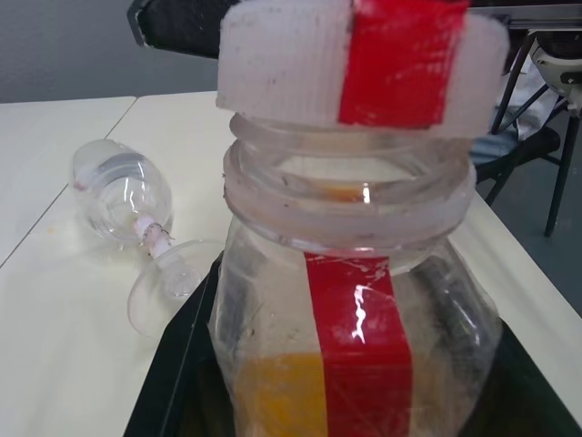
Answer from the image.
Input: In terms of distance from the camera, does pixel (369, 78) exceed pixel (500, 248)? Reply YES or NO.
Output: NO
Input: What's the distance from my viewpoint to pixel (44, 218)? Answer in a sentence.
Output: In camera coordinates, pixel (44, 218) has a depth of 31.9 cm.
Input: I'm trying to figure out if pixel (486, 128) or pixel (506, 307) is closer to the camera. Which? Answer in a sentence.
Output: Depth-wise, of pixel (486, 128) and pixel (506, 307), the nearer is pixel (486, 128).
Input: What's the distance between pixel (100, 292) and pixel (486, 128)? Answer in a sentence.
Output: Pixel (486, 128) lies at a distance from pixel (100, 292) of about 26.2 cm.
Input: In the actual world, pixel (500, 248) is how far from pixel (369, 78)? Answer in a sentence.
Output: The real-world distance between pixel (500, 248) and pixel (369, 78) is approximately 26.7 cm.
Input: Camera-to-pixel (75, 310) range? Answer in a sentence.
Output: The camera sees pixel (75, 310) at a depth of 24.2 cm.
Input: Judging from the image, how far is pixel (506, 307) from pixel (75, 310)? Answer in a sentence.
Output: Between pixel (506, 307) and pixel (75, 310), the distance is 28.7 cm.
Input: For this image, determine the depth of pixel (100, 292). Answer in a sentence.
Output: The camera sees pixel (100, 292) at a depth of 25.2 cm.
